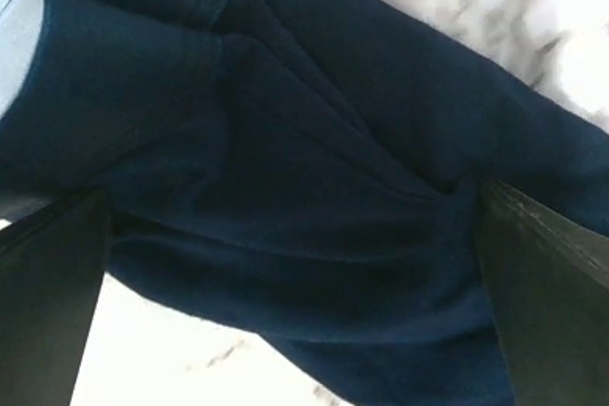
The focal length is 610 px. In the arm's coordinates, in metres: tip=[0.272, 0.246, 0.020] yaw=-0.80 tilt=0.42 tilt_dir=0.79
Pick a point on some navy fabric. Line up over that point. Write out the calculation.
Navy fabric: pixel (290, 142)
Going straight down, the gripper lands at: (289, 194)
Error right in the image ≈ 0.000 m
Error up in the image ≈ 0.019 m
Image right, in the arm's axes = (cos(yaw), sin(yaw)) = (cos(-0.80), sin(-0.80)) = (0.697, -0.717)
Image up, in the arm's axes = (-sin(yaw), cos(yaw)) = (0.717, 0.697)
Move = error right × image right + error up × image up = 0.000 × (0.697, -0.717) + 0.019 × (0.717, 0.697) = (0.014, 0.013) m
New position = tip + move = (0.272, 0.246) + (0.014, 0.013) = (0.286, 0.259) m
Distance to move = √(0.014² + 0.013²) = 0.019 m
Lined up to begin with (within 0.02 m)? 0.019 < 0.02, so yes
